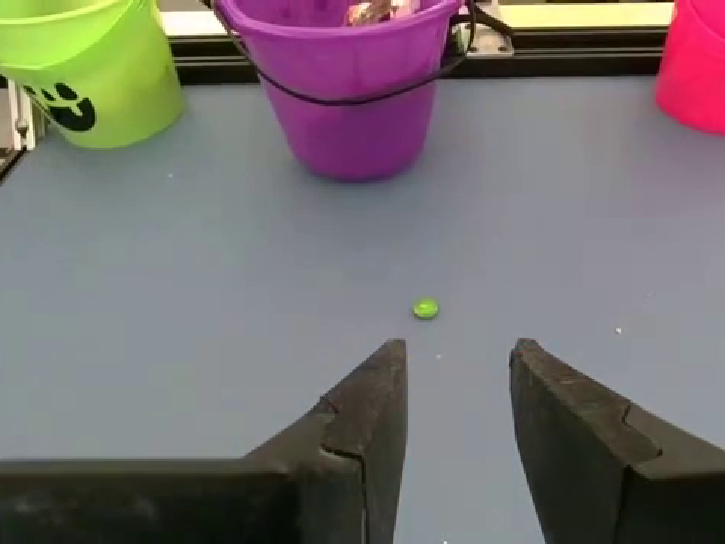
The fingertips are 16 centimeters off the tabletop.
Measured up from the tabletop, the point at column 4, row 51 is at 9 centimeters.
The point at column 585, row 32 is 2 centimeters above the tabletop.
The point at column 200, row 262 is 0 centimeters above the tabletop.
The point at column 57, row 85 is 7 centimeters above the tabletop.
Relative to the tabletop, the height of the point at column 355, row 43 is 12 centimeters.
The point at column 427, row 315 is 0 centimeters above the tabletop.
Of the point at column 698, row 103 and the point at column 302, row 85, the point at column 698, row 103 is lower.
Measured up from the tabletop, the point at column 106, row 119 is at 3 centimeters.
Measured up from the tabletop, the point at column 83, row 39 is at 10 centimeters.
